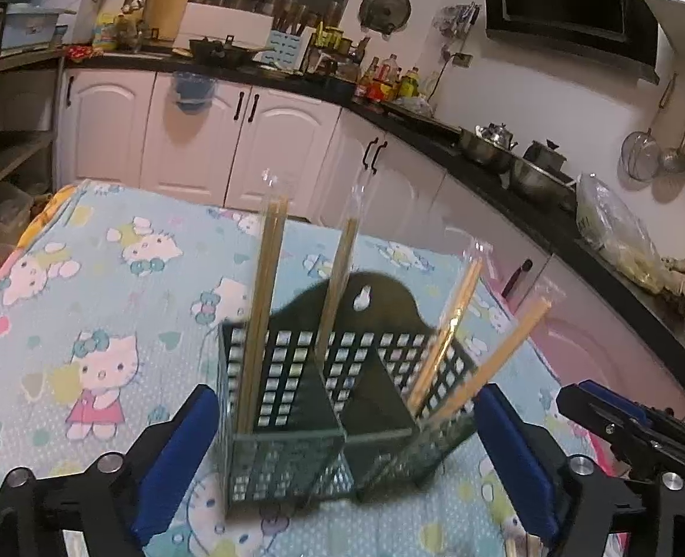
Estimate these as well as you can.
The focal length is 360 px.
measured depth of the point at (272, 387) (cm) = 24.5
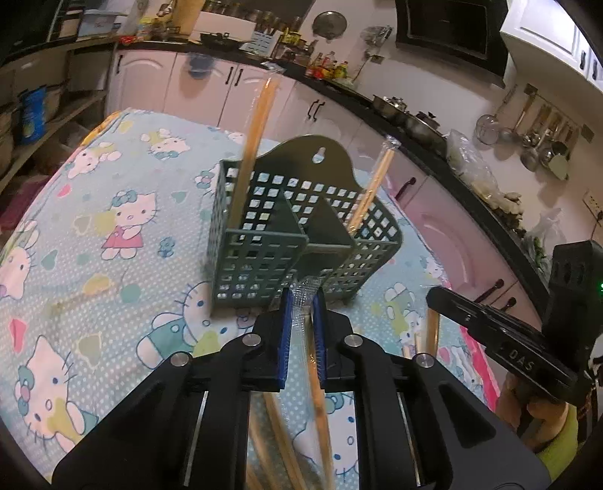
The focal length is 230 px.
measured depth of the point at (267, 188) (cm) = 21.0
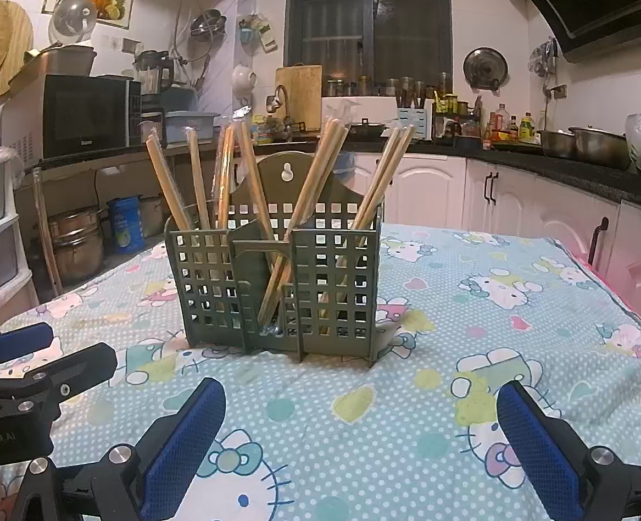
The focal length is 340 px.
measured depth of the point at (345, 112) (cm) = 206.2
